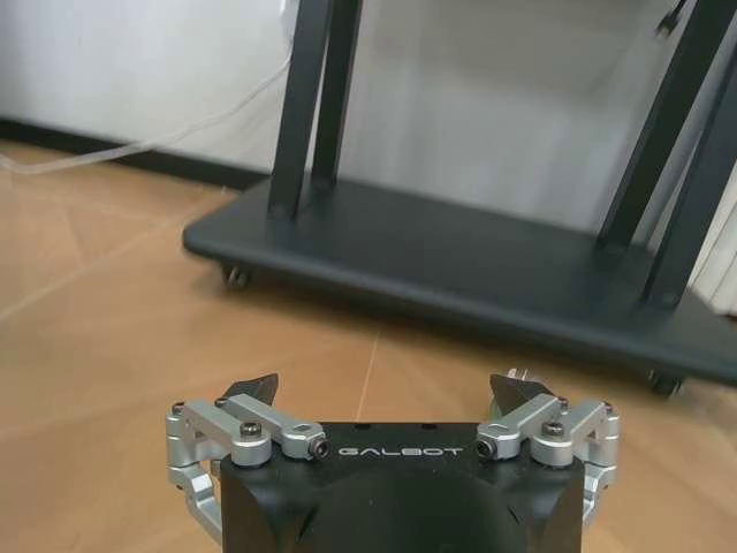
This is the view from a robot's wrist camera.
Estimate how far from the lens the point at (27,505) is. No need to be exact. approx. 0.30 m
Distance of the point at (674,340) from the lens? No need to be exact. approx. 0.50 m
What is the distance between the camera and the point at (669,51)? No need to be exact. approx. 0.75 m
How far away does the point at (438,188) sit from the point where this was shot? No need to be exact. approx. 0.90 m
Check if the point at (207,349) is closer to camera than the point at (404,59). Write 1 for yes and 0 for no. 1
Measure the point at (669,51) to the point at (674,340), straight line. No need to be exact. approx. 0.55 m
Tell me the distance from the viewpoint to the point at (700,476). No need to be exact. approx. 0.44 m
